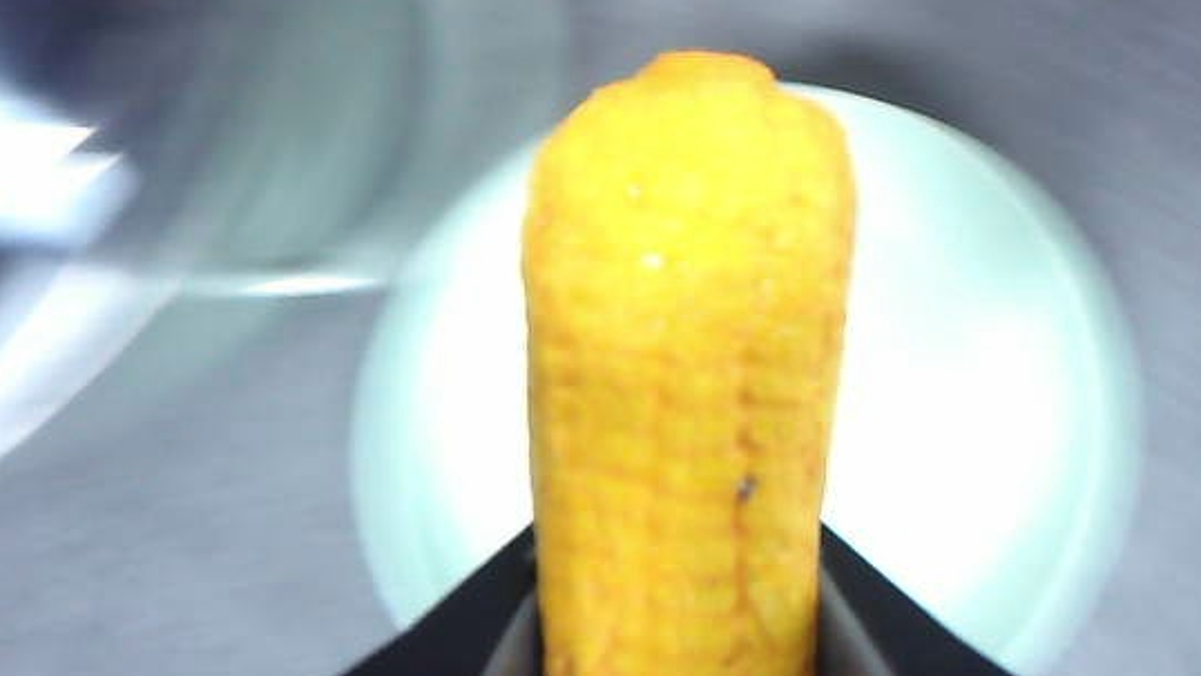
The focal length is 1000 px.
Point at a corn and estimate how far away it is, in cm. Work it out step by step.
Location: (690, 195)
Opposite edges: (532, 464), (822, 476)
Apparent size = √((822 - 532)² + (476 - 464)²) = 290 px
Actual size ≈ 2.9 cm
Distance from the camera = focal length × actual size / apparent size = 1000 × 2.9 / 290 = 10.0 cm
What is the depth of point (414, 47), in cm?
27.1
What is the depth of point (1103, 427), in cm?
28.2
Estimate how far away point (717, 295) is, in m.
0.092
